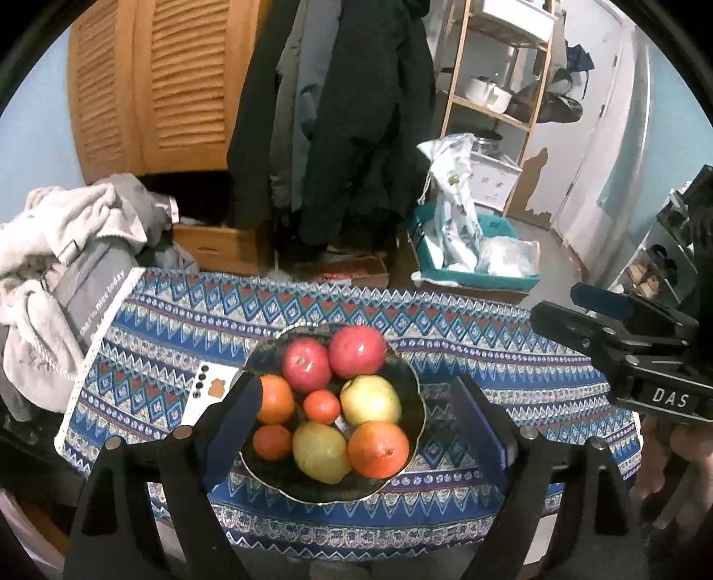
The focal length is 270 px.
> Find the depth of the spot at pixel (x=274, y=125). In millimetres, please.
466 mm
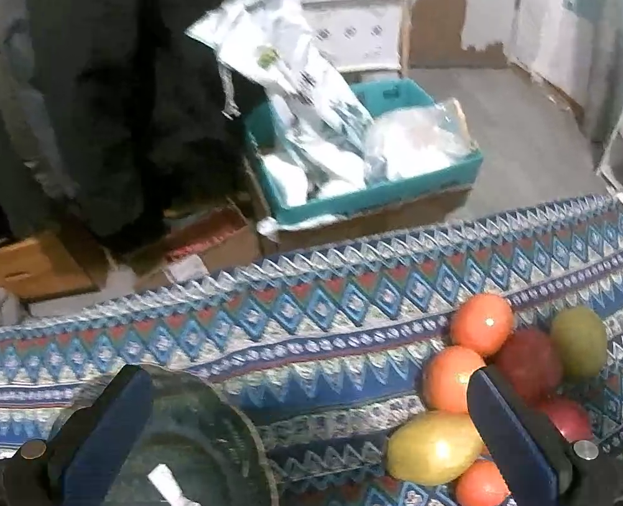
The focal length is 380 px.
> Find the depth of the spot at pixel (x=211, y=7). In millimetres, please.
460 mm
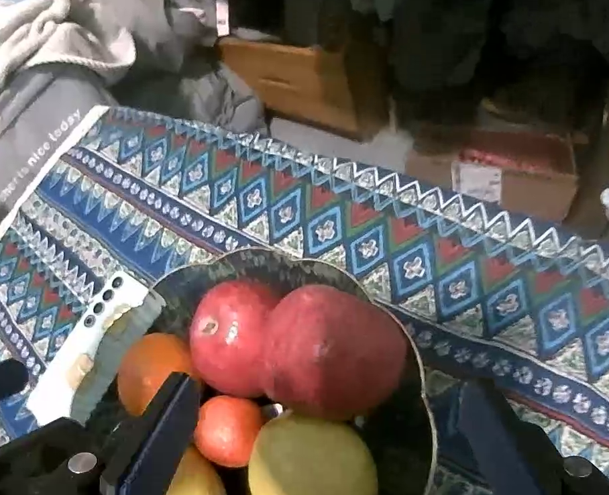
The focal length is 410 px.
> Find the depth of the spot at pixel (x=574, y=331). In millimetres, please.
208 mm
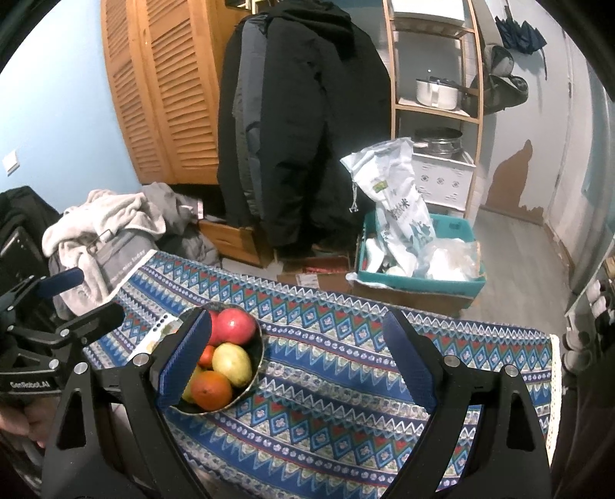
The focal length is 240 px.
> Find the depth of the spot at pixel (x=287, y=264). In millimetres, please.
974 mm
